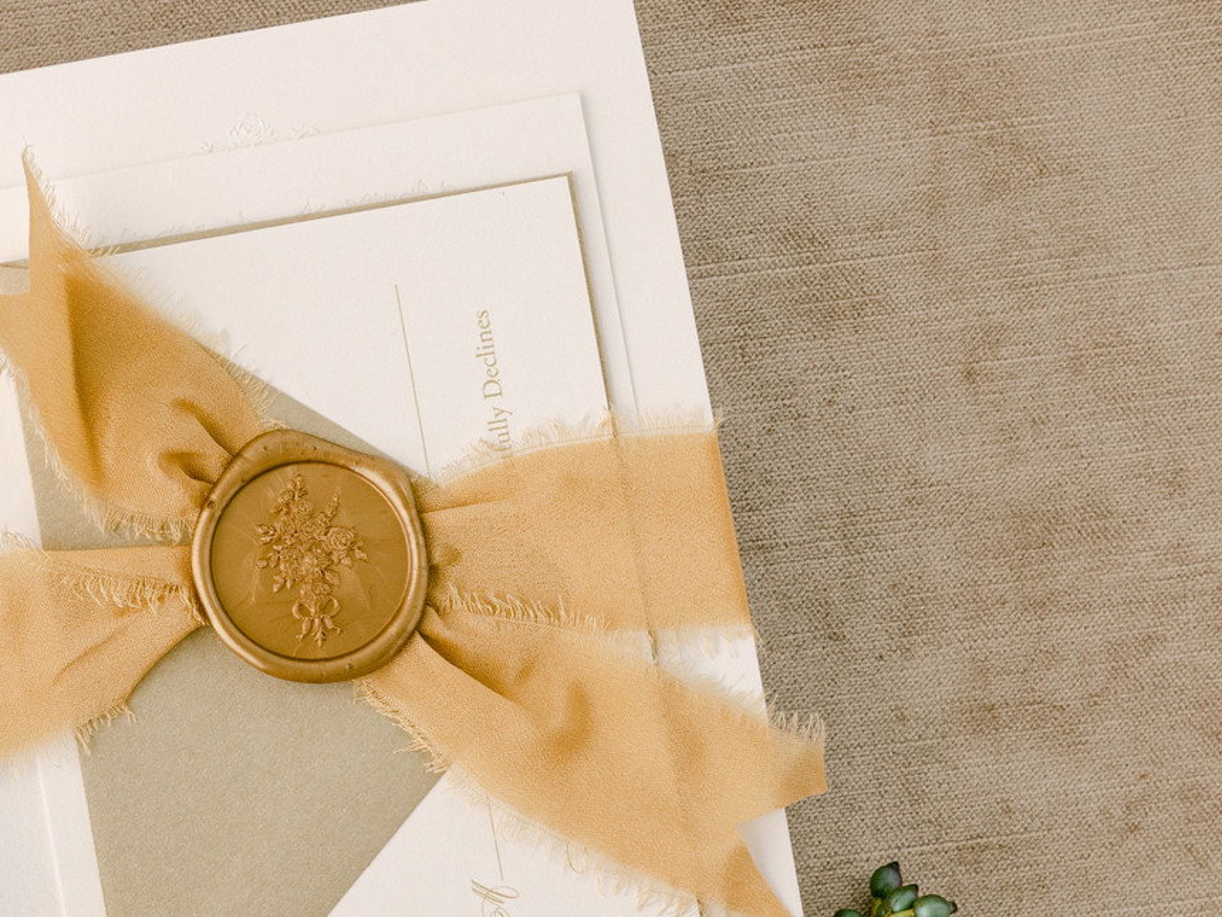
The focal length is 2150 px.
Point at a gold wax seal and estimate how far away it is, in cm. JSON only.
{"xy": [311, 558], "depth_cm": 33.3}
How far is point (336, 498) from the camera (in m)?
0.33
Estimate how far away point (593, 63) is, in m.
0.34
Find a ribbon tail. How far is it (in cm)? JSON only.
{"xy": [603, 751], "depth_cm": 33.8}
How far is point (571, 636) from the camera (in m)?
0.34
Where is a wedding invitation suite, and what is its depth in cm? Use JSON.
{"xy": [239, 791], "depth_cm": 33.5}
